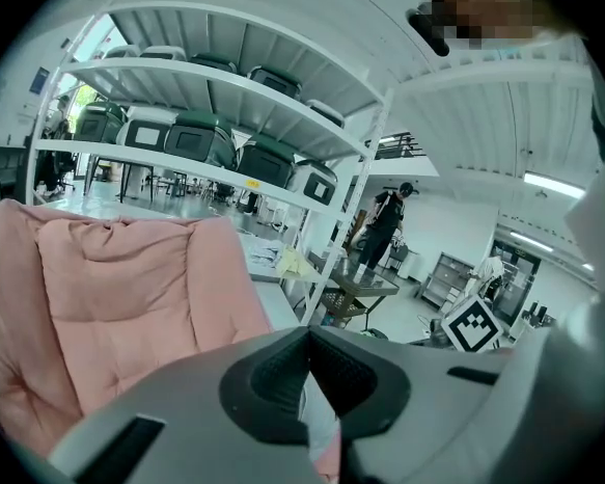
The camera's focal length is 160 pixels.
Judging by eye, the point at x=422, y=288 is 304cm from the camera.
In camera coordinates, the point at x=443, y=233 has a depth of 297cm.
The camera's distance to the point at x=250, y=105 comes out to 69cm.
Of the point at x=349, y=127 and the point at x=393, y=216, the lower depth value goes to the point at x=349, y=127.
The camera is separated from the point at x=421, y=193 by 352cm.
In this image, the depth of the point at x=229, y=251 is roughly 40cm.
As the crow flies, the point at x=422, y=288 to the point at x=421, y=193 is 248cm.
